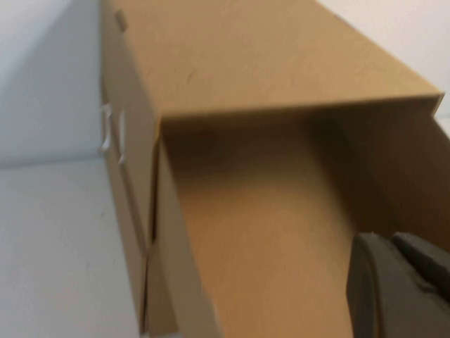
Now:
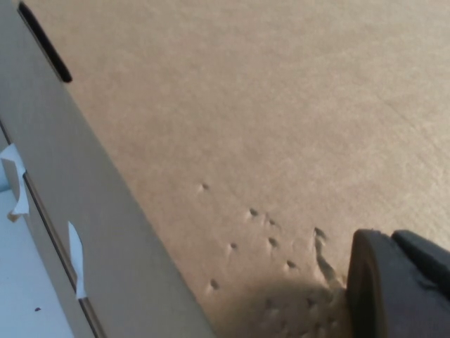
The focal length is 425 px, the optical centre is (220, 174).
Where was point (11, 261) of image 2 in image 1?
[98, 188]
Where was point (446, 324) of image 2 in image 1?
on the gripper
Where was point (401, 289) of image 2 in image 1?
on the gripper
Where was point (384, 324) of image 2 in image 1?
on the gripper
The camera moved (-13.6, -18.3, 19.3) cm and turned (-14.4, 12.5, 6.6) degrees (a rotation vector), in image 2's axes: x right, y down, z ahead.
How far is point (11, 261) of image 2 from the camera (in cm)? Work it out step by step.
Match in image 1: (98, 188)
Lens distortion: small
Without the rotation = (98, 188) rotated by (14.4, -12.5, -6.6) degrees = (-19, 97)
Disparity in y = 97 - 261 = -164 px
Pixels from centre = 97 - 174 = -77 px
Depth = (focal length * move down - pixels from centre * move ahead) / disparity = (425 * (-18.3) - (-77) * 19.3) / (-164) = (-7777.5 - (-1486.1)) / (-164) = -6291.4 / (-164) = 38.4 cm
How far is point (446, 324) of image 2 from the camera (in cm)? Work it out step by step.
Match in image 1: it moves with the camera, so can't triangulate
Estimated depth ≈ 7.4 cm
